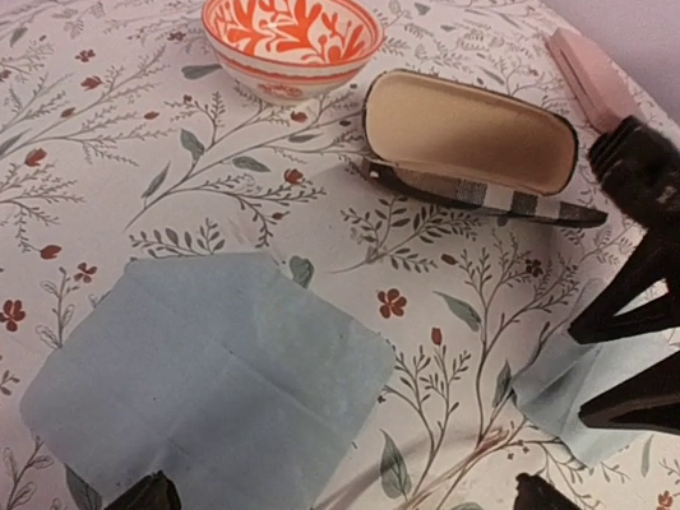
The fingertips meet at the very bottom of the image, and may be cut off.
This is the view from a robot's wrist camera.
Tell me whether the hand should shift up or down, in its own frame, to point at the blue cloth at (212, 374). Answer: Down.
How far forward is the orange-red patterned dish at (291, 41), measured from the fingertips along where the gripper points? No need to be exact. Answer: 27 centimeters.
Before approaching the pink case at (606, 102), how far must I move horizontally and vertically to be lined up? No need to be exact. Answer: Right: 25 centimeters, then up: 10 centimeters.
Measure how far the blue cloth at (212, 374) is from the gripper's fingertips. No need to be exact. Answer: 11 centimeters.
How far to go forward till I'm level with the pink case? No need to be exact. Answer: 32 centimeters.
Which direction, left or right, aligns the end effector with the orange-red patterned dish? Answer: Left.
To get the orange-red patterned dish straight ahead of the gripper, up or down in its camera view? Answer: Up.
